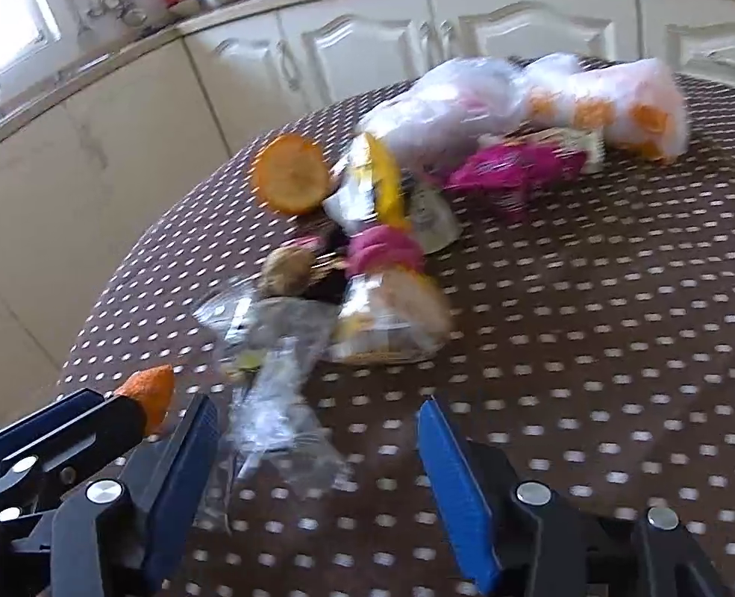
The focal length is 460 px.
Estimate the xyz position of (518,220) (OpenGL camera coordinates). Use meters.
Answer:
(0.074, 0.037, -0.213)

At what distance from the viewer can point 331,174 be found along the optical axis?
9.31 inches

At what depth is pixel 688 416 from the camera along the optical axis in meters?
0.122

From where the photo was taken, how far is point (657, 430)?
123 mm

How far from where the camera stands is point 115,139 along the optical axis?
1076mm

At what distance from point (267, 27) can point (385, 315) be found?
3.651 ft

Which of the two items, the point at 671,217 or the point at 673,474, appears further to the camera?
the point at 671,217

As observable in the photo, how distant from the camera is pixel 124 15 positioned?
1412 millimetres

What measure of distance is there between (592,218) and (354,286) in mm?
126

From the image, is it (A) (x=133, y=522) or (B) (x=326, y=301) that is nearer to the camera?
(A) (x=133, y=522)

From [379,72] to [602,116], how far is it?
84.2 cm

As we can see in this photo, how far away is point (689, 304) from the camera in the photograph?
15.3 cm

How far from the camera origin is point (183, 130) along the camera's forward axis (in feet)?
4.146

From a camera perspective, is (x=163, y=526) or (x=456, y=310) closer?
(x=163, y=526)

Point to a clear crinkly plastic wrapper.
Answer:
[277, 423]

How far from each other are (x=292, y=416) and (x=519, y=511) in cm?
9.0

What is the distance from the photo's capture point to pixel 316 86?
107.2cm

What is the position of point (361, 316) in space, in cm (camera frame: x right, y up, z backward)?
(-0.2, -0.6, -15.7)
